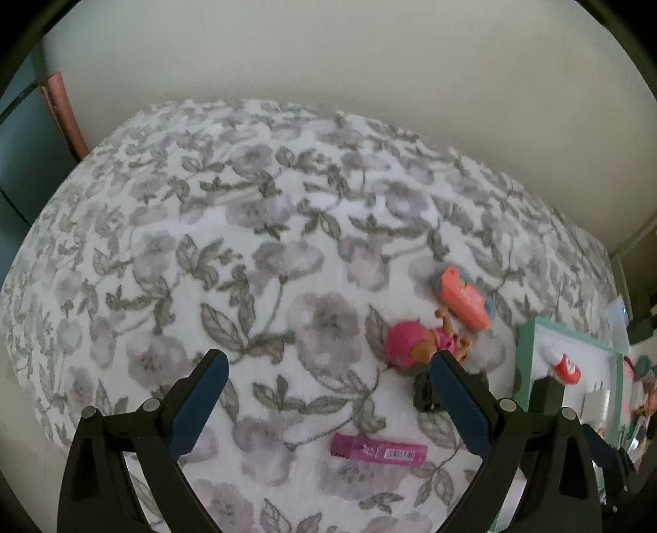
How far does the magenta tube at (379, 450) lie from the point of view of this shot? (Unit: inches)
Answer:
6.4 inches
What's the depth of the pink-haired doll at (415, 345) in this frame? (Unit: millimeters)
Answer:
177 millimeters
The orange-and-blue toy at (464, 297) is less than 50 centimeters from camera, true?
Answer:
yes
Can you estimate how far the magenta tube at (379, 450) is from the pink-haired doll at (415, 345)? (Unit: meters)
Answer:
0.088 meters
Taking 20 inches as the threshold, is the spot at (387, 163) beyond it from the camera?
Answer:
no
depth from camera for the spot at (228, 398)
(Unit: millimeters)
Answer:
182 millimeters
